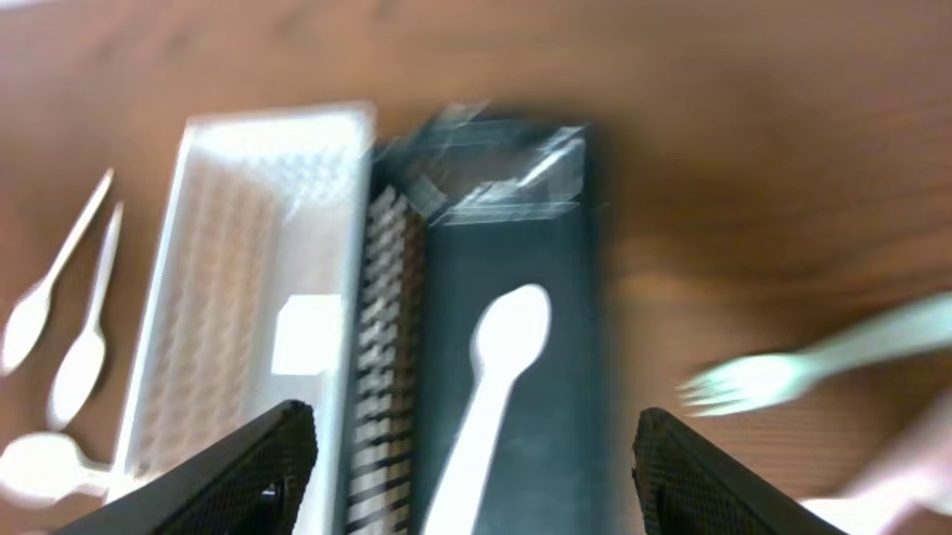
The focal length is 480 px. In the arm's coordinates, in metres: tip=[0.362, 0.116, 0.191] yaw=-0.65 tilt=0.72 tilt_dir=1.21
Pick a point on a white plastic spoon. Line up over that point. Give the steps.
White plastic spoon: at (510, 335)
Where the gripper would land: (556, 409)
Offset right in the picture ≈ -0.025 m
Offset up in the picture ≈ 0.043 m
Picture right, in the arm's axes = (cos(yaw), sin(yaw)) = (cos(-0.65), sin(-0.65)) = (0.796, -0.605)
Picture up, in the arm's axes = (-sin(yaw), cos(yaw)) = (0.605, 0.796)
Move = offset right × picture right + offset up × picture up = -0.025 × (0.796, -0.605) + 0.043 × (0.605, 0.796) = (0.006, 0.049) m
Goal = tip + move = (0.362, 0.116) + (0.006, 0.049) = (0.368, 0.165) m
Distance to move = √(0.006² + 0.049²) = 0.049 m
Lined up to begin with (within 0.02 m)? 0.049 ≥ 0.02, so no
